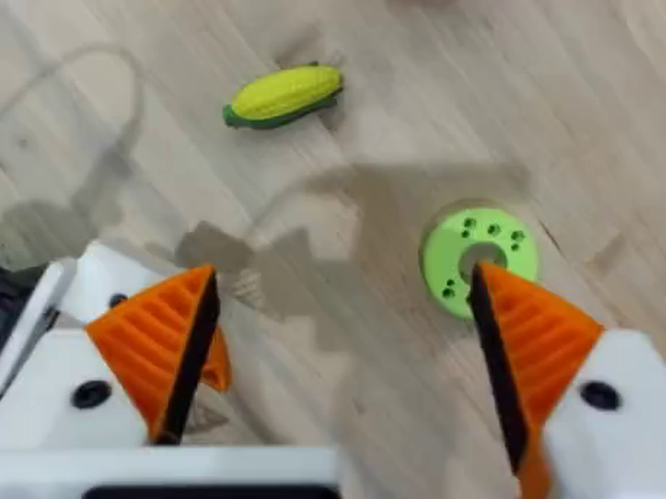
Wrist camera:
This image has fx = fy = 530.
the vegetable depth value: 0.388 metres
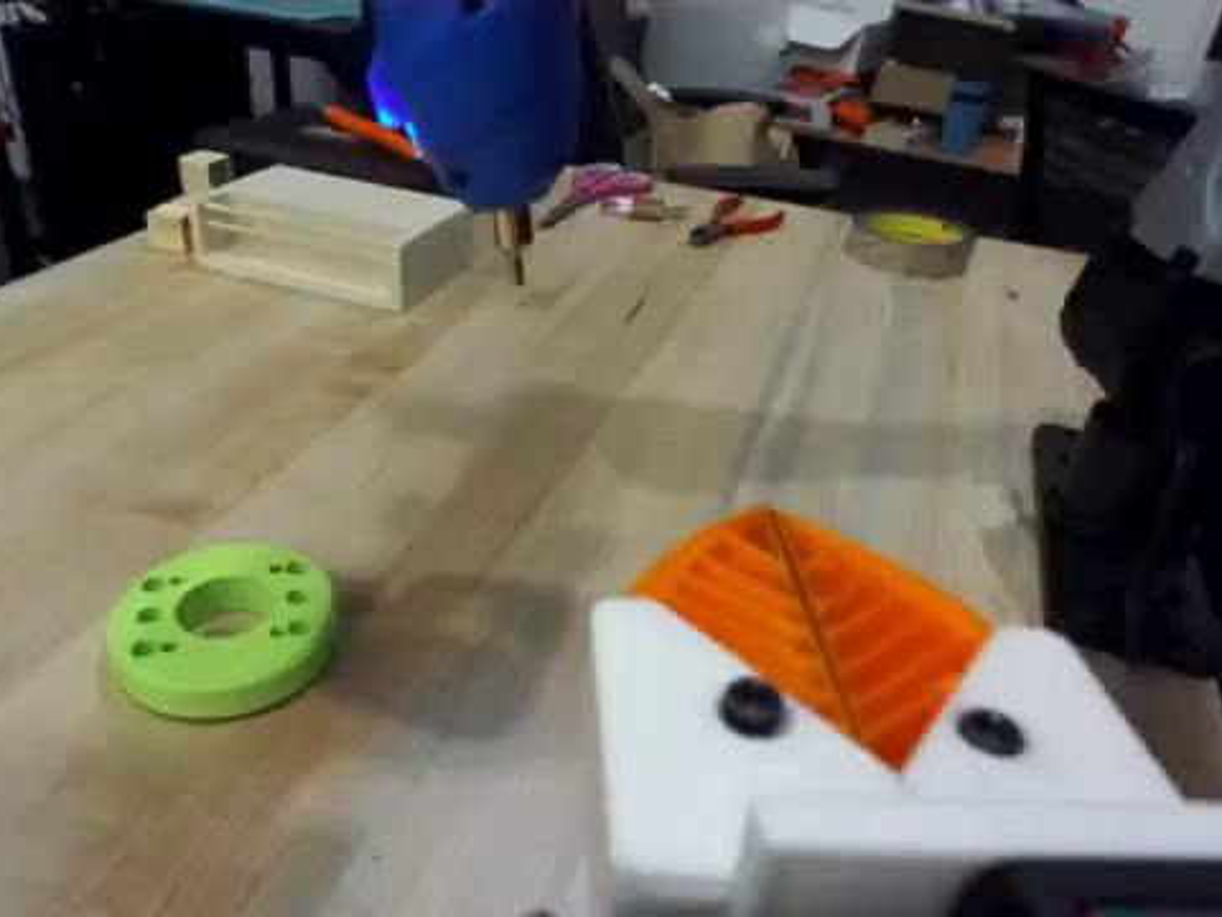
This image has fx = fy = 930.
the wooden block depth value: 0.673 metres
